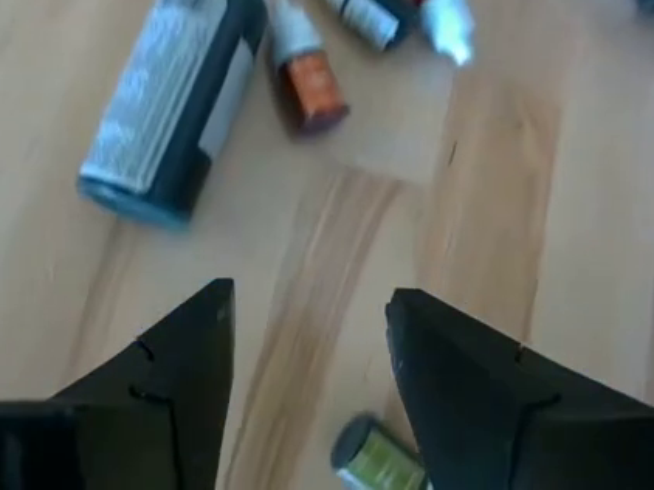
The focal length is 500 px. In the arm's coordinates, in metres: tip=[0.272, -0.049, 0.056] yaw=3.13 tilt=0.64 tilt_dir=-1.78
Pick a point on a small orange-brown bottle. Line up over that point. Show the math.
Small orange-brown bottle: pixel (316, 109)
Going straight down, the gripper lands at: (272, 327)
Error right in the image ≈ 0.012 m
Error up in the image ≈ 0.072 m
Image right, in the arm's axes = (cos(yaw), sin(yaw)) = (cos(3.13), sin(3.13)) = (-1.000, 0.012)
Image up, in the arm's axes = (-sin(yaw), cos(yaw)) = (-0.012, -1.000)
Move = error right × image right + error up × image up = 0.012 × (-1.000, 0.012) + 0.072 × (-0.012, -1.000) = (-0.013, -0.072) m
New position = tip + move = (0.272, -0.049) + (-0.013, -0.072) = (0.259, -0.121) m
Distance to move = √((-0.013)² + (-0.072)²) = 0.073 m
Lined up already (within 0.02 m)? 0.073 ≥ 0.02, so no
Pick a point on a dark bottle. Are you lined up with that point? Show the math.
Dark bottle: pixel (175, 103)
Going straight down, the gripper lands at: (272, 327)
Error right in the image ≈ -0.035 m
Error up in the image ≈ 0.062 m
Image right, in the arm's axes = (cos(yaw), sin(yaw)) = (cos(3.13), sin(3.13)) = (-1.000, 0.012)
Image up, in the arm's axes = (-sin(yaw), cos(yaw)) = (-0.012, -1.000)
Move = error right × image right + error up × image up = -0.035 × (-1.000, 0.012) + 0.062 × (-0.012, -1.000) = (0.034, -0.062) m
New position = tip + move = (0.272, -0.049) + (0.034, -0.062) = (0.306, -0.111) m
Distance to move = √(0.034² + (-0.062)²) = 0.071 m
Lined up (within 0.02 m)? 0.071 ≥ 0.02, so no
